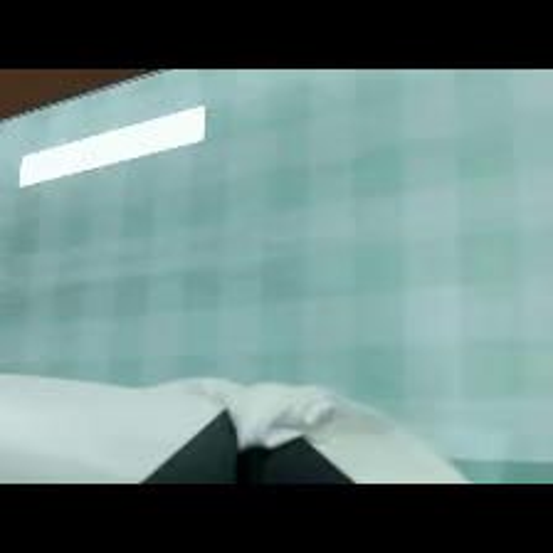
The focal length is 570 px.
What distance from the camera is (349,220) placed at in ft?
1.50

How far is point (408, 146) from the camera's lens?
449 mm

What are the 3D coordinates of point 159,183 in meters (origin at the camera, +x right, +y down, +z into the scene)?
(-0.079, -0.120, 0.549)

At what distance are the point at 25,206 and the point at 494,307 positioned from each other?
1.594 ft

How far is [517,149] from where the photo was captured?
1.348 feet

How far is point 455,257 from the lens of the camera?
41.3cm

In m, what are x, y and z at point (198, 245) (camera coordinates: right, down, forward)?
(-0.038, -0.056, 0.516)

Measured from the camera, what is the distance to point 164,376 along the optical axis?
504mm

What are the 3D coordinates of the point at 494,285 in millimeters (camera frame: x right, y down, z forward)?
(178, -15, 397)

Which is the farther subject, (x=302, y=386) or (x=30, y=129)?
(x=30, y=129)

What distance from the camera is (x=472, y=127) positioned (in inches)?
16.88

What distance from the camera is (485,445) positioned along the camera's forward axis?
377 mm

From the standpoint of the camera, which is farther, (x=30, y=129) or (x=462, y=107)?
(x=30, y=129)

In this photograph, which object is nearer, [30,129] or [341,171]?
[341,171]

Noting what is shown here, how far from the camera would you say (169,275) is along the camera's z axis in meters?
0.52

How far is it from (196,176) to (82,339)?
193mm

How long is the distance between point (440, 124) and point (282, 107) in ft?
0.46

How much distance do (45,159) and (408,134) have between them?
395 mm

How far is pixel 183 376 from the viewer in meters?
0.50

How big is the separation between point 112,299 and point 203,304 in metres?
0.10

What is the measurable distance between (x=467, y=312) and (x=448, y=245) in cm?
5.2
